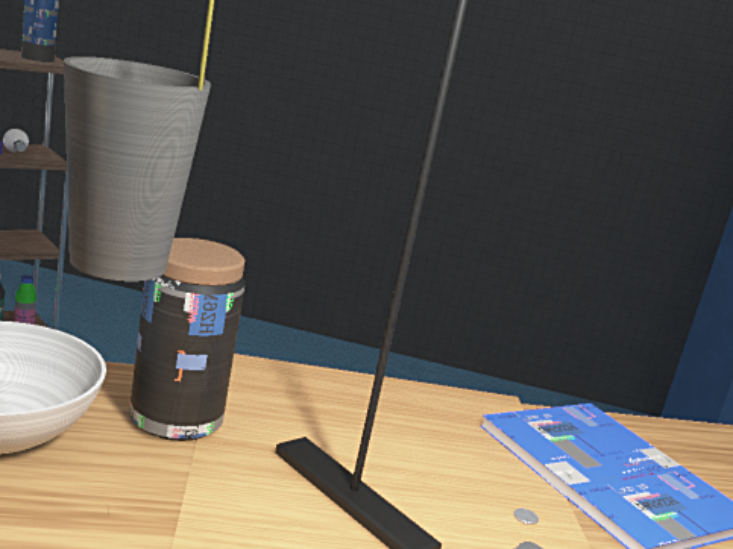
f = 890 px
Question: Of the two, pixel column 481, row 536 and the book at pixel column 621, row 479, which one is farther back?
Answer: book at pixel column 621, row 479

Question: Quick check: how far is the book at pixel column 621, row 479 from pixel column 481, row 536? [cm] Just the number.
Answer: 16.9

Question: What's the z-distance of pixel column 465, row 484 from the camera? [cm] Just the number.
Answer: 73.3

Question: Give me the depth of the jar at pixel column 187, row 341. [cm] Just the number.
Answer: 67.6

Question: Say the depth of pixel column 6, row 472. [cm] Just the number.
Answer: 62.7

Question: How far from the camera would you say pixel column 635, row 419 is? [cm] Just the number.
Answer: 92.8

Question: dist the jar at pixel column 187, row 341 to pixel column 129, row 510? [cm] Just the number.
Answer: 13.1

